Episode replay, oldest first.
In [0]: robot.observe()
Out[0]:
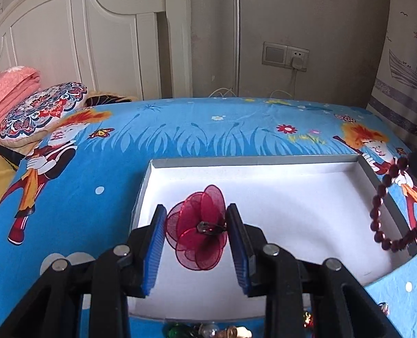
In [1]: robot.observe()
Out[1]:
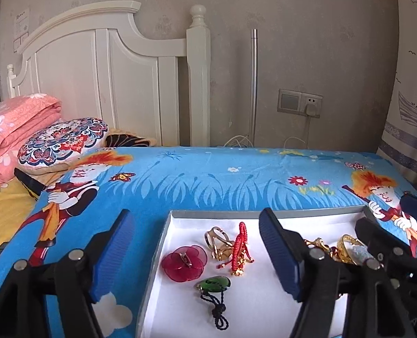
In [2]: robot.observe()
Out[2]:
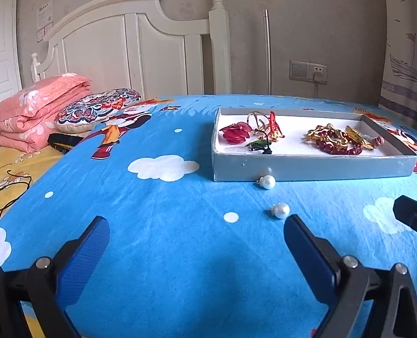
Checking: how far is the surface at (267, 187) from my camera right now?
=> about 20.6 cm
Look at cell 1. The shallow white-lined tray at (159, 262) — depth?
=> about 20.3 cm
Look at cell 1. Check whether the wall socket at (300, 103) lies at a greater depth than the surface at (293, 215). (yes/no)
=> yes
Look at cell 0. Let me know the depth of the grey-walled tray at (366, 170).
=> about 23.7 cm
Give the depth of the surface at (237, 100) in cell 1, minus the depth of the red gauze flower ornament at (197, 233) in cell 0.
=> 67.9 cm
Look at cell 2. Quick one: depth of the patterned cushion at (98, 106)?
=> about 64.7 cm
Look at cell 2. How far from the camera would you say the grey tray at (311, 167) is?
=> about 20.3 cm
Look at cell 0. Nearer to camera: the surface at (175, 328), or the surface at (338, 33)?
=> the surface at (175, 328)
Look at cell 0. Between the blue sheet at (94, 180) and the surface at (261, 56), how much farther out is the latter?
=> about 42.9 cm
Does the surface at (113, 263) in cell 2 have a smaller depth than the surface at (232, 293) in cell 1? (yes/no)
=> yes
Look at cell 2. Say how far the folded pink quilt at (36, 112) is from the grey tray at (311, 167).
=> about 106.4 cm
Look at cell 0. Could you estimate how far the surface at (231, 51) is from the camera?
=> about 68.6 cm
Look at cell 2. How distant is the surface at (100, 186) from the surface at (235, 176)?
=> about 15.3 cm
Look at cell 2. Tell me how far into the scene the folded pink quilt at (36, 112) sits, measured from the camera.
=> about 71.3 cm
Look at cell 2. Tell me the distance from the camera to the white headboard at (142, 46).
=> about 87.2 cm
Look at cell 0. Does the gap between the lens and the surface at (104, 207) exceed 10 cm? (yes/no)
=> yes
